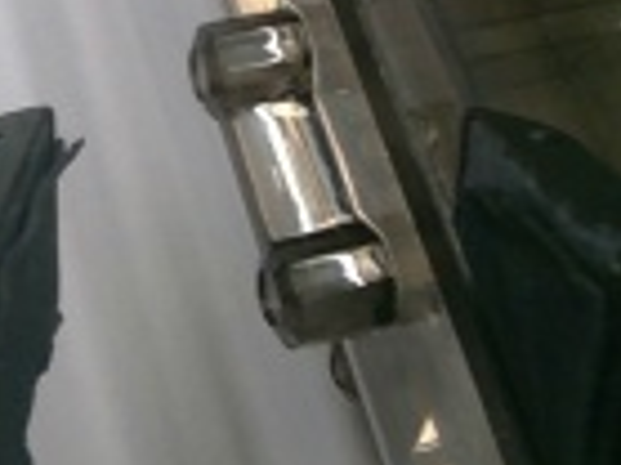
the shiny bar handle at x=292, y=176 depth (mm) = 86
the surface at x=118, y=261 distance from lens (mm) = 182
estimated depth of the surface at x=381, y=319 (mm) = 85
